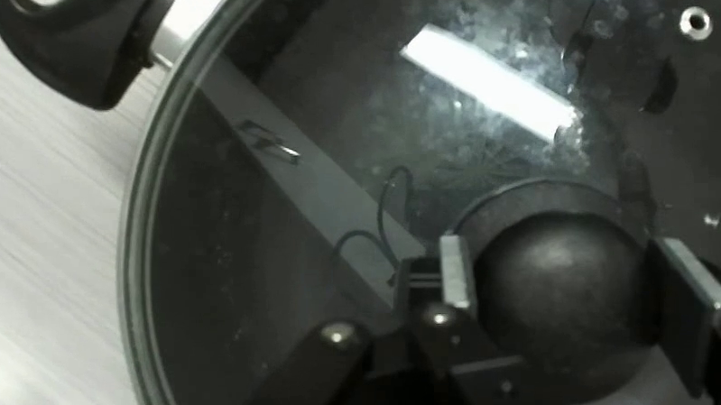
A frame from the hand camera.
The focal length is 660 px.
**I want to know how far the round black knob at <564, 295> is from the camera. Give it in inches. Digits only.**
6.1

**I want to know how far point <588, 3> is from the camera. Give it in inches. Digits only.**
7.9

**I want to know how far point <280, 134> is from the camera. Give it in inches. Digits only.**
8.5

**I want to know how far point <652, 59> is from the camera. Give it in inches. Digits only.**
7.8

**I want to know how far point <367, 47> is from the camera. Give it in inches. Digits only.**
8.3

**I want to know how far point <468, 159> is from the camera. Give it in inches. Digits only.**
8.1

